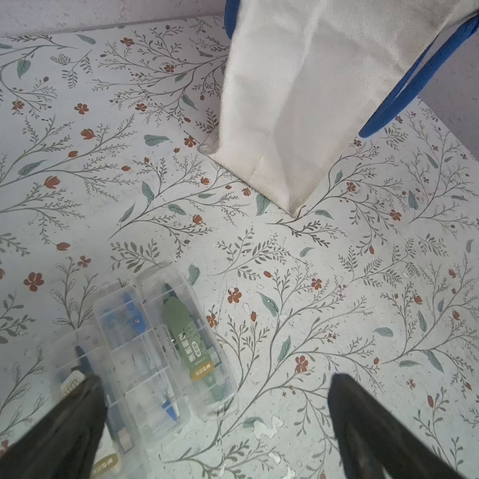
Still short of the canvas bag at <325, 60> after the jaws advance 28 cm straight ahead?
(A) No
(B) Yes
(A) No
Determine whether the canvas bag at <325, 60> is positioned to the right of the gripper in the frame.
(A) No
(B) Yes
(B) Yes
